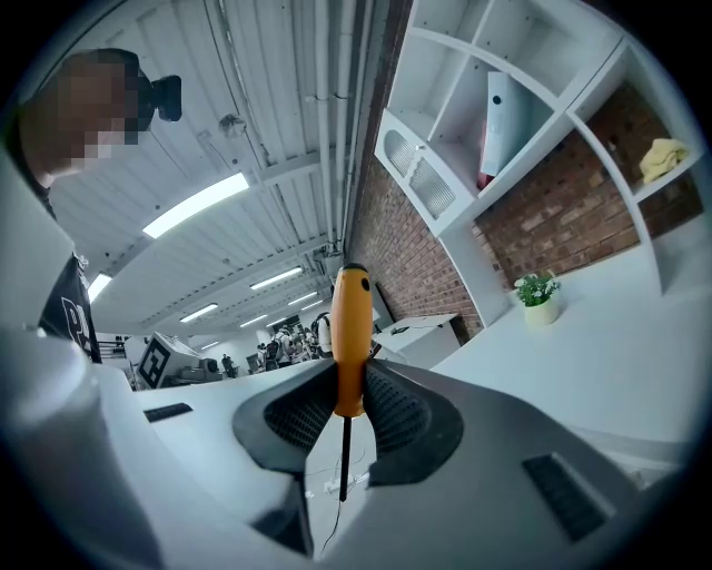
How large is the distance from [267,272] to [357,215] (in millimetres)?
2427

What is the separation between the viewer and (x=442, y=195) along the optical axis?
63.4 centimetres

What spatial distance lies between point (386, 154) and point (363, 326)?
3.416 feet

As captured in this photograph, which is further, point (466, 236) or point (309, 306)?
point (309, 306)

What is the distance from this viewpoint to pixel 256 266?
322.8cm

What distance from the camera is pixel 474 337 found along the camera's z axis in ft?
2.160

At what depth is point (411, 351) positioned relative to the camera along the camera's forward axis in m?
1.150

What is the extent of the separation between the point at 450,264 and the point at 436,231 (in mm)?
538

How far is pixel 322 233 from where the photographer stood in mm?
3465

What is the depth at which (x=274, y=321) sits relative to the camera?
4020mm

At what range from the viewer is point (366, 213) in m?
2.140

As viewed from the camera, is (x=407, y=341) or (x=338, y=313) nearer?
(x=338, y=313)

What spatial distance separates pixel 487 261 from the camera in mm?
759

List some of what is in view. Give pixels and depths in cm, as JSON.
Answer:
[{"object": "orange screwdriver", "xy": [349, 334], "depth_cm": 10.1}]

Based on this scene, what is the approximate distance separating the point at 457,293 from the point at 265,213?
8.375 feet

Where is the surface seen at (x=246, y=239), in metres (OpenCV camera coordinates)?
(-1.755, -0.670, 2.489)

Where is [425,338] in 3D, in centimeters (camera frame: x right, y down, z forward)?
(55.5, 44.5, 117.4)
